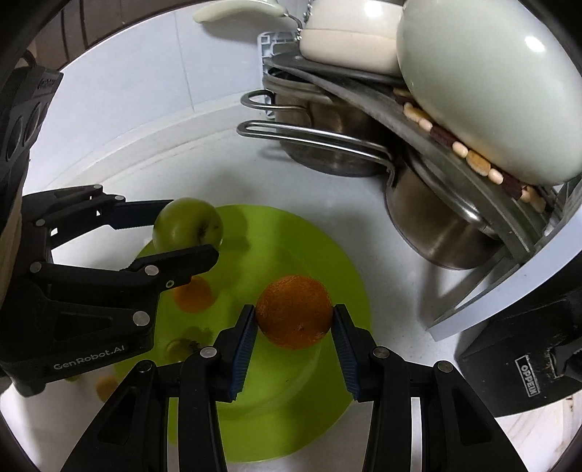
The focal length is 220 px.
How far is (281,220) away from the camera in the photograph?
203mm

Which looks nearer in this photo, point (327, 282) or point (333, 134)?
point (327, 282)

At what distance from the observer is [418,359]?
15.0 centimetres

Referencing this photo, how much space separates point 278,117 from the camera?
0.760 feet

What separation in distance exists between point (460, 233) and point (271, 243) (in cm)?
16.9

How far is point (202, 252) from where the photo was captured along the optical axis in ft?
0.388

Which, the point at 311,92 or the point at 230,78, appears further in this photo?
the point at 230,78

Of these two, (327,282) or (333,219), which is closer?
(327,282)

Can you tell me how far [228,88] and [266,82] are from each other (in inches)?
5.33

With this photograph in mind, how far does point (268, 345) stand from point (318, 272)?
0.070 meters

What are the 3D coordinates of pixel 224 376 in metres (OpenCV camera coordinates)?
(-0.025, 0.045, 0.068)

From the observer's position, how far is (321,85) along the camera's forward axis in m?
0.160

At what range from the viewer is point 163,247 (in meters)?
0.120

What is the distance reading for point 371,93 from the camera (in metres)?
0.134

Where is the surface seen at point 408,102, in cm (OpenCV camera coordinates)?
(8.0, -10.4, 11.8)

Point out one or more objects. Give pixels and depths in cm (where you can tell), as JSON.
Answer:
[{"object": "black knife block", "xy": [523, 359]}, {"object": "small orange fruit", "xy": [107, 386]}, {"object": "green fruit", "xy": [180, 348], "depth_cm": 13.1}, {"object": "apple", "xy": [187, 225], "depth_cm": 12.1}]

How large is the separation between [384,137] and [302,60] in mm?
133

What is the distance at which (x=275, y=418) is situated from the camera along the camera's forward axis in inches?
4.73
